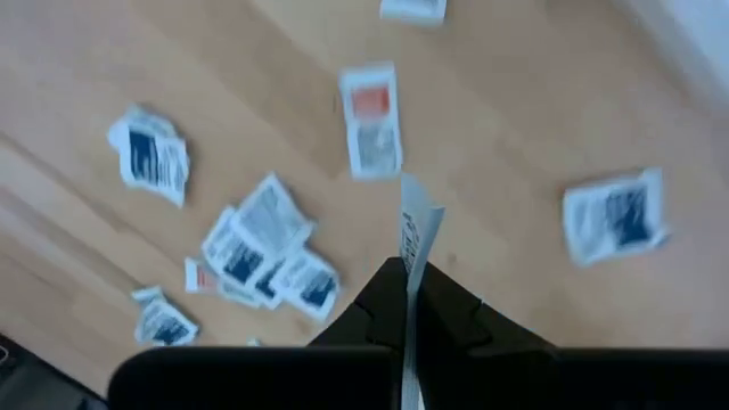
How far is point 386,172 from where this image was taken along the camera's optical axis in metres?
0.221

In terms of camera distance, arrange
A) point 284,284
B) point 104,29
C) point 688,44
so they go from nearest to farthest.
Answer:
point 688,44 → point 104,29 → point 284,284

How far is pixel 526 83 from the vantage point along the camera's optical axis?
7.55 inches

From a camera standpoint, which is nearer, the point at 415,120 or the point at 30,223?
the point at 415,120

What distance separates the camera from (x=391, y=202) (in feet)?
0.755

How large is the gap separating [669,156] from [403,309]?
20.5 cm

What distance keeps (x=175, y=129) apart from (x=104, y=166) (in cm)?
6.9

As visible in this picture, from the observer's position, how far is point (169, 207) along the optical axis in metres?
0.260

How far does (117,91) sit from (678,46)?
30.5 cm

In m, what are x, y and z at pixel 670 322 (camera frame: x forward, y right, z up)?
(0.242, 0.203, -0.077)

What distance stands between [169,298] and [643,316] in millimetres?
352

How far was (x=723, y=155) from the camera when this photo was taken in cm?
19.1

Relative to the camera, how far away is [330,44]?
19.6 cm

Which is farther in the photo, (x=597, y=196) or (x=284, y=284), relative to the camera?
(x=284, y=284)

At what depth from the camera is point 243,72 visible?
20.8 centimetres

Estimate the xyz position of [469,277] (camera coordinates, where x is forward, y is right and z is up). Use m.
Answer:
(0.246, 0.070, -0.047)

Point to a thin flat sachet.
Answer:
(416, 242)

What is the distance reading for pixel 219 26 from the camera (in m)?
0.200
